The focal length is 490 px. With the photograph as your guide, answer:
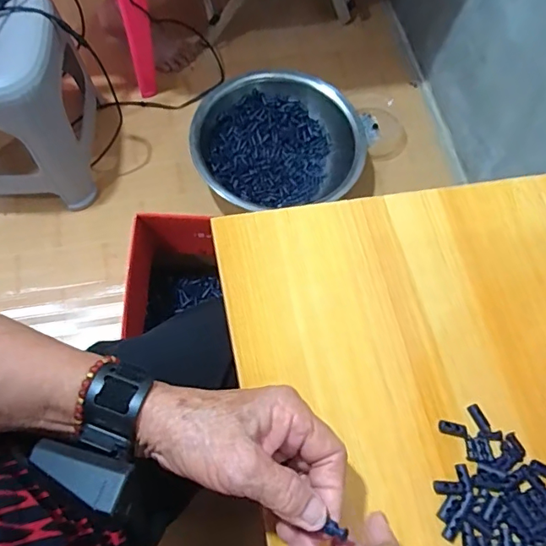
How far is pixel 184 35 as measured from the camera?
115.1 centimetres

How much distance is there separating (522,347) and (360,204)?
0.175 meters

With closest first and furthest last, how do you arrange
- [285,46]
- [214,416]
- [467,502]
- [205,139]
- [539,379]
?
[214,416] → [467,502] → [539,379] → [205,139] → [285,46]

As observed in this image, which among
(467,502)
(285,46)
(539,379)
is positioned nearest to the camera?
(467,502)

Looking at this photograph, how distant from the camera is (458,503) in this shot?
364 mm

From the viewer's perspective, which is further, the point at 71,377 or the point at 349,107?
the point at 349,107

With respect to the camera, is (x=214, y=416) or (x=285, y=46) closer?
(x=214, y=416)

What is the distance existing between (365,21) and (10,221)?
0.959 metres

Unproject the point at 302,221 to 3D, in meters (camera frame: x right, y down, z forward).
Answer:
(0.023, -0.045, 0.440)

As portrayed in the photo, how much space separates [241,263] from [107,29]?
37.49 inches

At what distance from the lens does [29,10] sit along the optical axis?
0.768 meters

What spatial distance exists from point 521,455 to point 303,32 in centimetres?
109.6

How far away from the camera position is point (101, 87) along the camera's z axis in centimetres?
111.3

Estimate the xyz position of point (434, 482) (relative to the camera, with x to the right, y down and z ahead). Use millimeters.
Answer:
(113, 150, 369)

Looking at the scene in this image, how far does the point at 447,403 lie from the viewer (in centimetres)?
39.3

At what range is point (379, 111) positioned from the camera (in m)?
1.180

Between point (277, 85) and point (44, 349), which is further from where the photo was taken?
point (277, 85)

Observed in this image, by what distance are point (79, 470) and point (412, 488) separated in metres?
0.234

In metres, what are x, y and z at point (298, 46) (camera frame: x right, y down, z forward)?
(0.054, -0.544, 1.216)

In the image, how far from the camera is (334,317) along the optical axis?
1.343 ft

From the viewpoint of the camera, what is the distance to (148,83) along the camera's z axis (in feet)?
3.652

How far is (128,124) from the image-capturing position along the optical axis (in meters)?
1.072
